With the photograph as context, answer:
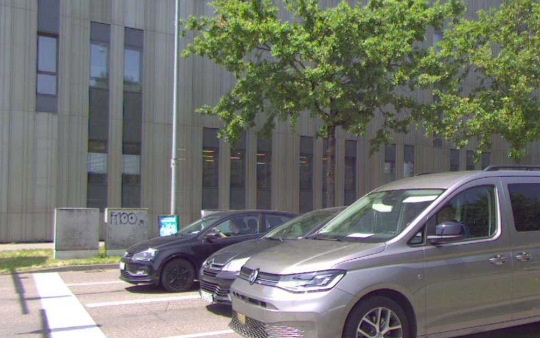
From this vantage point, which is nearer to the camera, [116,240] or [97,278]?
[97,278]

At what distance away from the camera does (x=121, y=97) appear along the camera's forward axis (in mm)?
22857

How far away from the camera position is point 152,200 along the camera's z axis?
2309 centimetres

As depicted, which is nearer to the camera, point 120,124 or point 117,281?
point 117,281

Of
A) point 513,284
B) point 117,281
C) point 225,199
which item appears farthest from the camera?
point 225,199

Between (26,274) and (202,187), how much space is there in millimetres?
12091

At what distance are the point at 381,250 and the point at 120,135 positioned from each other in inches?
772

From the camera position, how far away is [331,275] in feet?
14.0

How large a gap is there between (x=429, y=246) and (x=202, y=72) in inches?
815

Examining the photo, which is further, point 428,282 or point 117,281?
point 117,281

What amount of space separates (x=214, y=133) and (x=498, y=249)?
16910 millimetres

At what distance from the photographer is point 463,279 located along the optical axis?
15.5 ft

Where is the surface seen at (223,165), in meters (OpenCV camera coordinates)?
(-2.04, -0.12, 24.51)

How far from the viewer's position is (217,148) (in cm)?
2444

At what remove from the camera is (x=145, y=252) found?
9560 mm

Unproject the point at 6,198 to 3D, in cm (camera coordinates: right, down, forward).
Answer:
(-972, 108, 2088)

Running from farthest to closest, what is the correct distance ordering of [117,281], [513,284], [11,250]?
[11,250]
[117,281]
[513,284]

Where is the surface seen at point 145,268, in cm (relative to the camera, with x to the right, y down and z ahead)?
(-223, 173, 978)

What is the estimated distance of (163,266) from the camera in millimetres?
9522

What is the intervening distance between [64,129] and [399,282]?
19690 mm

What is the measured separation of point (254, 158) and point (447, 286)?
20.7 metres

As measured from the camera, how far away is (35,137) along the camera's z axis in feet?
70.2

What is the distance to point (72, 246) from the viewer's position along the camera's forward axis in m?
15.3
